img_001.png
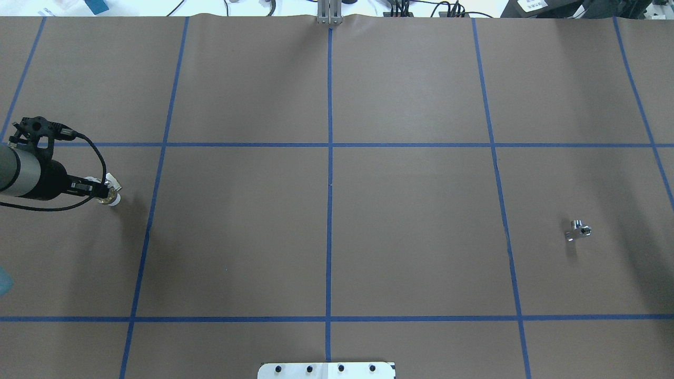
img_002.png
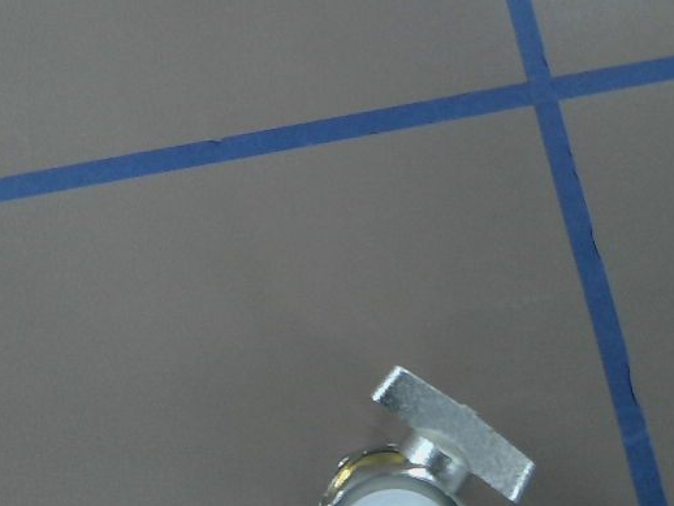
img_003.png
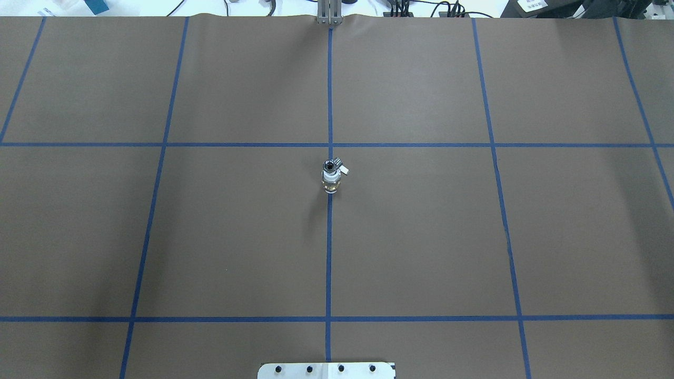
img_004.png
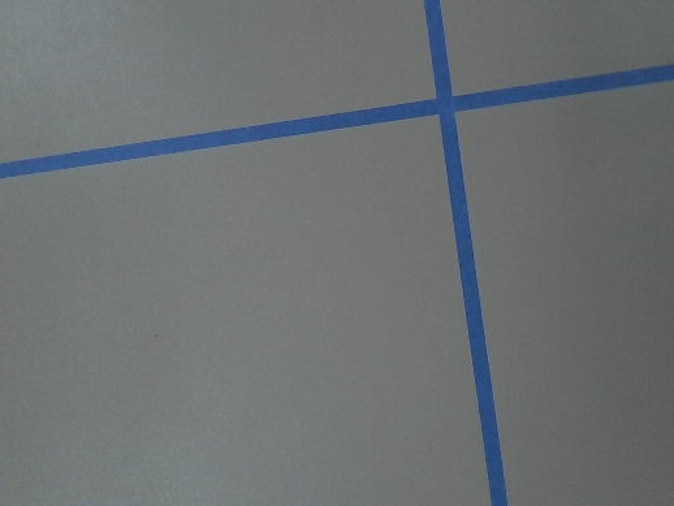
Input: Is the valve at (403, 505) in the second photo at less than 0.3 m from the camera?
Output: Yes
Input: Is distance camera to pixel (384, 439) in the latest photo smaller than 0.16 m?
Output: No
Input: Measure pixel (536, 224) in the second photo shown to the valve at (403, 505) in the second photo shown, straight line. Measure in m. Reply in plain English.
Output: Pixel (536, 224) in the second photo shown and the valve at (403, 505) in the second photo shown sit about 0.126 m from each other.
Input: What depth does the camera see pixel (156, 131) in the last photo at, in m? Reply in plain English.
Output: In camera coordinates, pixel (156, 131) in the last photo has a depth of 0.401 m.
